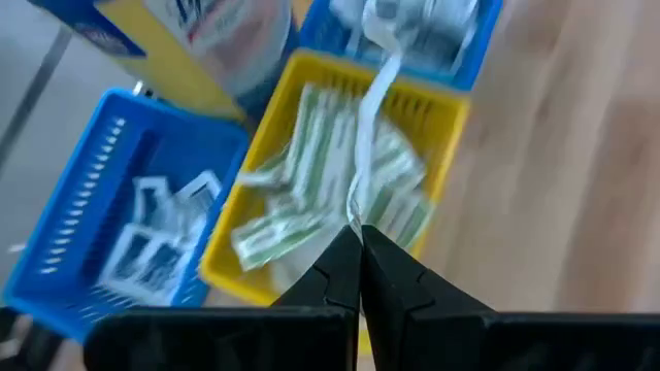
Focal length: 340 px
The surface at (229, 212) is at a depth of 7.8 in.
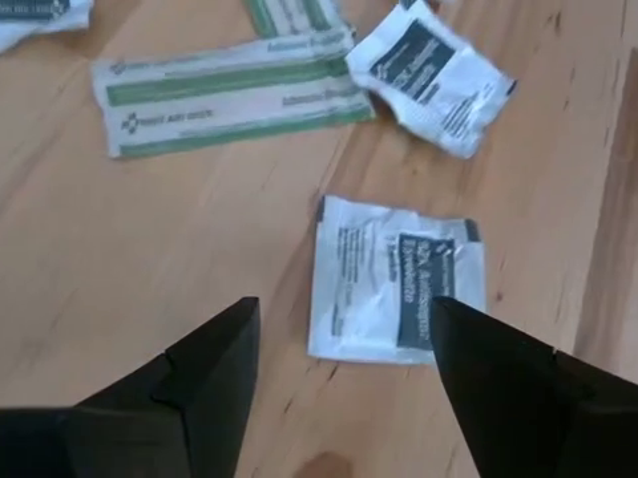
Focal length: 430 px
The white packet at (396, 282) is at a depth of 5.3 in.
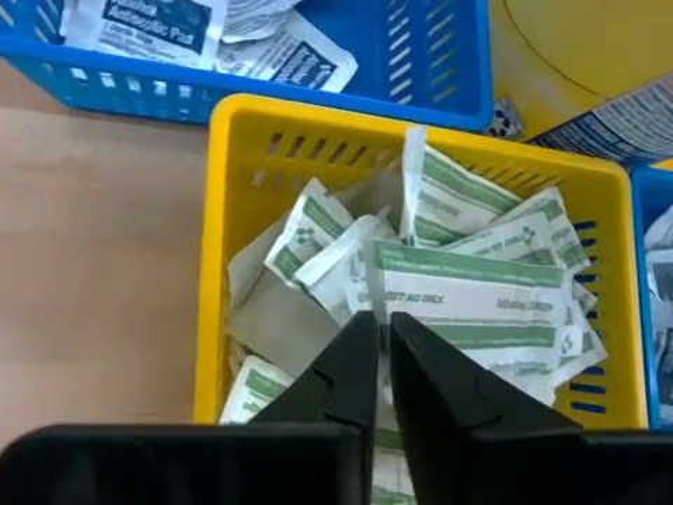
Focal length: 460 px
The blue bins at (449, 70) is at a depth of 6.5 in.
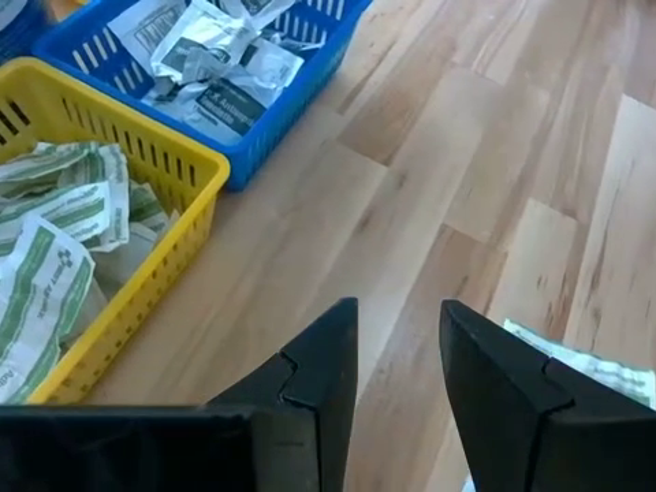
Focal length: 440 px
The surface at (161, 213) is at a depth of 8.8 in.
